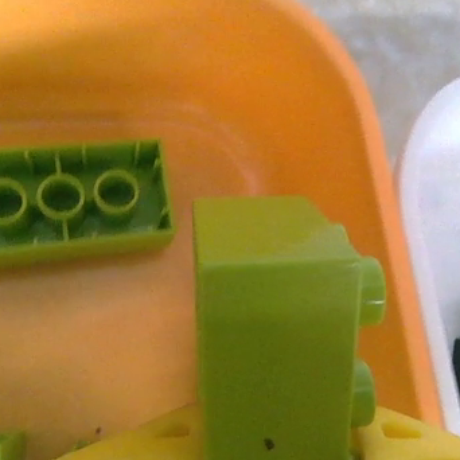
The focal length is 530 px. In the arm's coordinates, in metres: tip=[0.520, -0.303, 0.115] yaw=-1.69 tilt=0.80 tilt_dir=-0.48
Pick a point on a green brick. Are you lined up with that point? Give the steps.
Green brick: pixel (271, 318)
Spot straight below the gripper: (284, 434)
Gap right in the picture ≈ -0.015 m
Gap up in the picture ≈ 0.015 m
Picture right, in the arm's axes = (cos(yaw), sin(yaw)) = (cos(-1.69), sin(-1.69)) = (-0.119, -0.993)
Picture up, in the arm's axes = (-sin(yaw), cos(yaw)) = (0.993, -0.119)
Move = gap right × picture right + gap up × picture up = -0.015 × (-0.119, -0.993) + 0.015 × (0.993, -0.119) = (0.017, 0.013) m
Goal = tip + move = (0.520, -0.303) + (0.017, 0.013) = (0.537, -0.290) m
Length of the move = √(0.017² + 0.013²) = 0.021 m
Lined up (within 0.02 m)? 0.021 ≥ 0.02, so no
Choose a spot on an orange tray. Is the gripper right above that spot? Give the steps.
Orange tray: pixel (310, 69)
Spot straight below the gripper: (284, 434)
Gap right in the picture ≈ 0.018 m
Gap up in the picture ≈ 0.097 m
Picture right, in the arm's axes = (cos(yaw), sin(yaw)) = (cos(-1.69), sin(-1.69)) = (-0.119, -0.993)
Picture up, in the arm's axes = (-sin(yaw), cos(yaw)) = (0.993, -0.119)
Move = gap right × picture right + gap up × picture up = 0.018 × (-0.119, -0.993) + 0.097 × (0.993, -0.119) = (0.094, -0.029) m
Goal = tip + move = (0.520, -0.303) + (0.094, -0.029) = (0.614, -0.332) m
Length of the move = √(0.094² + (-0.029)²) = 0.098 m
Lined up (within 0.02 m)? 0.098 ≥ 0.02, so no
